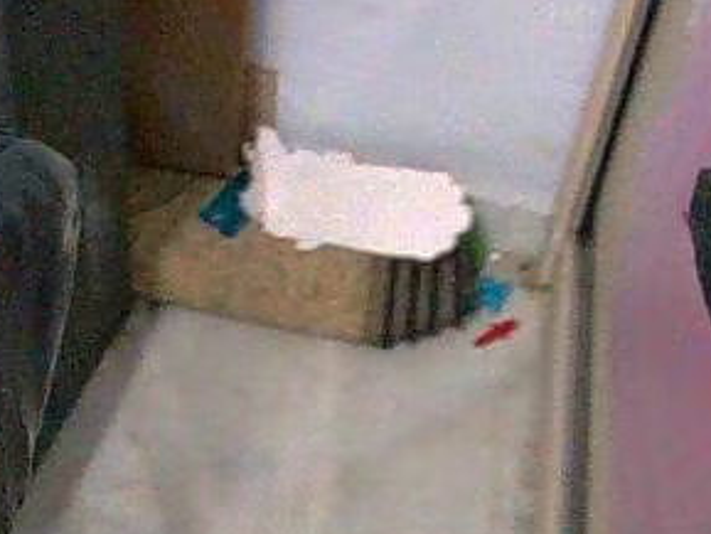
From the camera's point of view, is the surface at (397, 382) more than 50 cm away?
yes

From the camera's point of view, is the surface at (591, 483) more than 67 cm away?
yes

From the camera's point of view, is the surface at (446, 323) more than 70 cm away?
yes

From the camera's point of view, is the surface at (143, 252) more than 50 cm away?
yes

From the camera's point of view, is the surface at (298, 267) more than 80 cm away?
yes

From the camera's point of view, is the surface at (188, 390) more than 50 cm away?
yes

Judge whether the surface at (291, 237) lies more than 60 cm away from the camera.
yes

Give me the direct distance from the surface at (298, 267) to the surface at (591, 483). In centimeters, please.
They're about 37.9 cm apart.

